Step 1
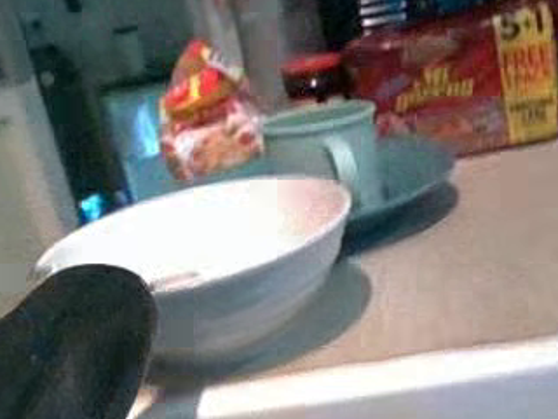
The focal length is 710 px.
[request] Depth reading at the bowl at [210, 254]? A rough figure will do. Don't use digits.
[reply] Forty-two centimetres
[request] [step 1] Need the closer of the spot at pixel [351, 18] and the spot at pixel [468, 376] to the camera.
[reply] The spot at pixel [468, 376]
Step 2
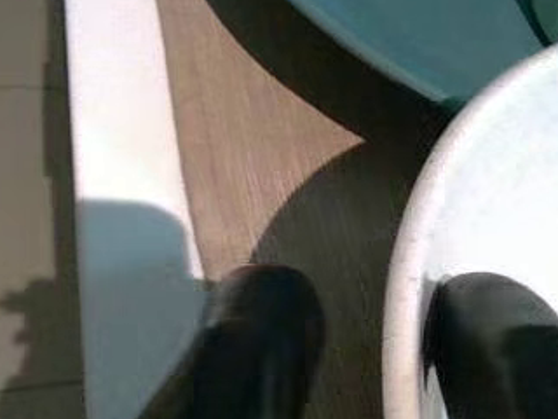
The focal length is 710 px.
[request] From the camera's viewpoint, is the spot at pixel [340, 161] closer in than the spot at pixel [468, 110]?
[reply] No
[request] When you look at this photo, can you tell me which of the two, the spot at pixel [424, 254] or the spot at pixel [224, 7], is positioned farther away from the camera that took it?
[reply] The spot at pixel [224, 7]
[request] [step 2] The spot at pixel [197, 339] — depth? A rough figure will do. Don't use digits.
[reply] Eight centimetres
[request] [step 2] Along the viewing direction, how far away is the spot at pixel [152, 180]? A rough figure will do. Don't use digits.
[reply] Seventeen centimetres
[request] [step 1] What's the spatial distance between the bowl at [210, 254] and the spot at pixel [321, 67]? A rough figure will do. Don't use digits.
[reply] Thirty-one centimetres
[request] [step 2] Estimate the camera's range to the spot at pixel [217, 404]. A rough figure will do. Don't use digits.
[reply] Seven centimetres
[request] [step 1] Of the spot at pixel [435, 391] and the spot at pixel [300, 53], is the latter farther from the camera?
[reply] Yes
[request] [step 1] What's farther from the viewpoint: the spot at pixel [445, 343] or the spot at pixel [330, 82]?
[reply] The spot at pixel [330, 82]
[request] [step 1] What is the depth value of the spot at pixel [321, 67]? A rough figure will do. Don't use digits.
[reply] Sixty-seven centimetres
